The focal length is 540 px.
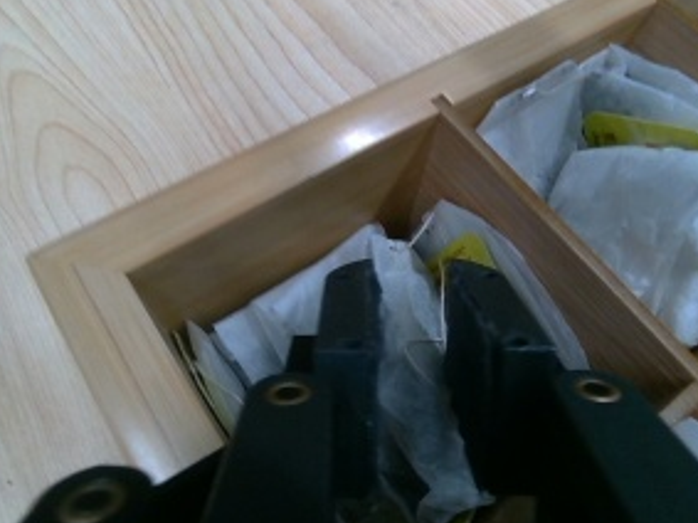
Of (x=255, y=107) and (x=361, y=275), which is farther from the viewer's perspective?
(x=255, y=107)

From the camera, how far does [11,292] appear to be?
16.3 cm

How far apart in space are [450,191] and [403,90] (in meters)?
0.023

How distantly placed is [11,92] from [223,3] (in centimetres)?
8.9

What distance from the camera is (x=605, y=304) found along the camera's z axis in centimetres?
9.4

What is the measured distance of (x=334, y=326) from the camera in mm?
75

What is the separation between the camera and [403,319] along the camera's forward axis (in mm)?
94

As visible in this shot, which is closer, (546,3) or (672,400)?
(672,400)

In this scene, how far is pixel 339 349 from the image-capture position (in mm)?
70

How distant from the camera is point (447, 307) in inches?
3.63

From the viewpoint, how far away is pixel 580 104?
0.421ft

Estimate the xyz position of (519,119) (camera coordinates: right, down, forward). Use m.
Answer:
(0.039, -0.032, 0.122)

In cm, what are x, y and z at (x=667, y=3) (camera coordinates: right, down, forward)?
(7.7, -6.2, 12.6)

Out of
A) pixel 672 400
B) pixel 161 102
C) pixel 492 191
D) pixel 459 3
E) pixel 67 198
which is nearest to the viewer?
pixel 672 400

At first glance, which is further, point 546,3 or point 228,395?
point 546,3

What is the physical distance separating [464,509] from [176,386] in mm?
49

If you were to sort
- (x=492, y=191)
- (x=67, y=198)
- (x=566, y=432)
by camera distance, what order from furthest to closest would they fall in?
(x=67, y=198) > (x=492, y=191) > (x=566, y=432)

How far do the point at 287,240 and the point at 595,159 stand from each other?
7.5 centimetres

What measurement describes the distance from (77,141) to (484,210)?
0.150 meters

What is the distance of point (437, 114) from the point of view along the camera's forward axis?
106 mm

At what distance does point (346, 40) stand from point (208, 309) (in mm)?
152

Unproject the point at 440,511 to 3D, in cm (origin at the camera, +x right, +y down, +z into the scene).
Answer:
(1.5, 4.0, 8.5)

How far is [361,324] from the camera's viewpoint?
0.248 ft
